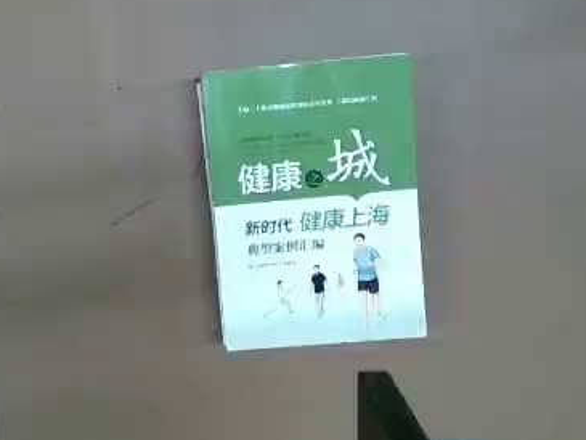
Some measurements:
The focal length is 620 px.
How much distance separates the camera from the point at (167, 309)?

572 millimeters

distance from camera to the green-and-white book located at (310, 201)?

528 millimeters

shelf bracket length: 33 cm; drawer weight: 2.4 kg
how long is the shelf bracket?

the shelf bracket is 33 cm long.

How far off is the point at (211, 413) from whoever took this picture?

595 millimeters

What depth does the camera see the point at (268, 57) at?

542 millimeters

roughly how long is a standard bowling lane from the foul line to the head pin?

it's about 18.3 metres, or 60 feet.

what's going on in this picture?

a green and white book with chinese writing and drawings of people on its cover lies on a plain grey-brown surface, with a dark gripper tip poking in at the bottom.

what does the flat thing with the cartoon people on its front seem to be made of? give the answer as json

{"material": "paper"}

